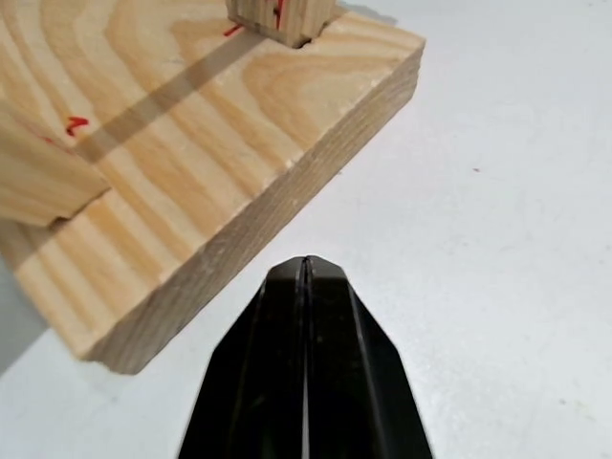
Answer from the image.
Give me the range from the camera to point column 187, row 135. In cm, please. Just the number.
10.4
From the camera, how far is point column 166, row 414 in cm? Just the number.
8.5
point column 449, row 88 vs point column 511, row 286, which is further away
point column 449, row 88
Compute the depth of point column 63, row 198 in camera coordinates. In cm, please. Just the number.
8.7
